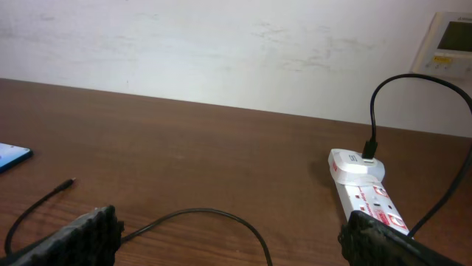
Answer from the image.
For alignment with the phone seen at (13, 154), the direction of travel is left.
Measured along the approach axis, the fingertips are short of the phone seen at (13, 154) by 25.4 centimetres.
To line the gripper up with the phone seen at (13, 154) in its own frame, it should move 35.2 centimetres left and 11.7 centimetres down.
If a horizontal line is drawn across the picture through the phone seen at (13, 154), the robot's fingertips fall below it.
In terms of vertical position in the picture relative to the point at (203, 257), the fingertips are further up.
